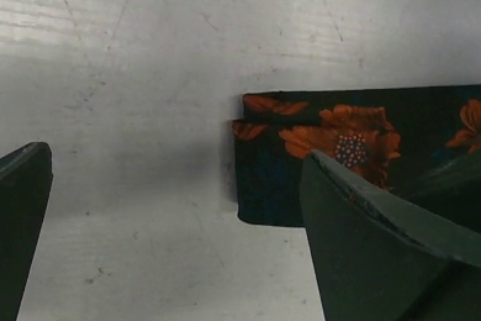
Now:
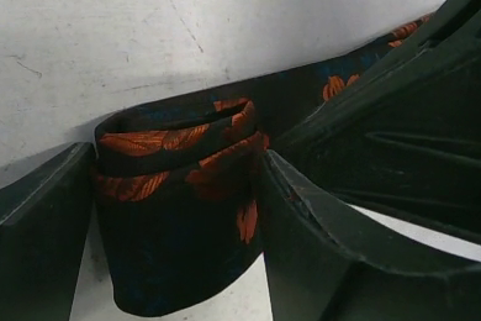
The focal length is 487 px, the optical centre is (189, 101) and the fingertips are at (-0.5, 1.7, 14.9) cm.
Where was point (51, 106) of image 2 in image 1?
[220, 52]
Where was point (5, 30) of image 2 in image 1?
out of view
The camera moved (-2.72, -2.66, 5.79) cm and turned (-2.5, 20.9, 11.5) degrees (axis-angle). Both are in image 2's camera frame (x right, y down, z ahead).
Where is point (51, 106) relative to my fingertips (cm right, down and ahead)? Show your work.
Match in image 1: (220, 52)
Lens distortion: small
With the camera's turn undone = (220, 52) rotated by (2.5, -20.9, -11.5) degrees = (25, 41)
Shift in y = 41 - 106 = -65 px
Pixels from centre = 41 - 101 = -60 px
Depth = (focal length × move down - pixels from centre × move ahead) / shift = (487 × (-2.66) - (-60) × 5.79) / (-65) = (-1295.42 - (-347.4)) / (-65) = -948.02 / (-65) = 14.6 cm
Right of the camera = (x - centre x) × depth / focal length = (51 - 189) × 14.6 / 487 = -4.1 cm
Down from the camera = (y - centre y) × depth / focal length = (106 - 101) × 14.6 / 487 = 0.1 cm
Offset = (right, down, depth) - fingertips = (-4.1, 0.1, 14.6) - (-0.5, 1.7, 14.9) = (-3.6, -1.6, -0.3) cm
If I closed now, would that point be between the fingertips? maybe
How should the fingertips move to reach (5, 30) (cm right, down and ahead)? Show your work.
Match in image 1: out of view, so can't triangulate
Depth by eye ≈ 13.7 cm
Right of the camera = (x - centre x) × depth / focal length = (5 - 189) × 13.7 / 487 = -5.2 cm
Down from the camera = (y - centre y) × depth / focal length = (30 - 101) × 13.7 / 487 = -2.0 cm
Offset = (right, down, depth) - fingertips = (-5.2, -2.0, 13.7) - (-0.5, 1.7, 14.9) = (-4.7, -3.7, -1.2) cm
If I closed now, would that point be between the fingertips? no
